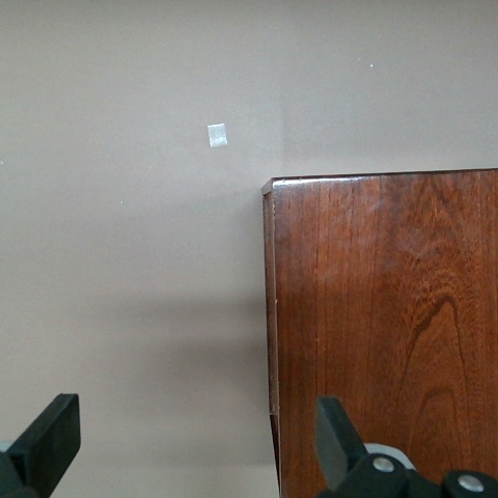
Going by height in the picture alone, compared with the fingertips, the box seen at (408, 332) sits higher.
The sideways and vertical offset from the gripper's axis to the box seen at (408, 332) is 18.0 centimeters right and 2.9 centimeters down.
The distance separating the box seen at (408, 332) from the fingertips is 27.3 centimeters.
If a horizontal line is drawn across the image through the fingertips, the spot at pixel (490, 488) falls below it.
